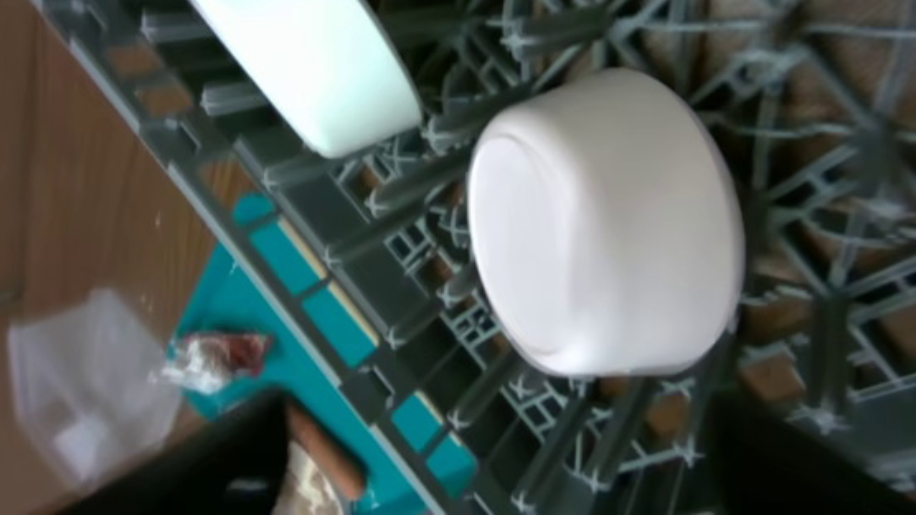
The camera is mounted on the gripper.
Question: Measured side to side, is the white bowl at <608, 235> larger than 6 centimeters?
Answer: yes

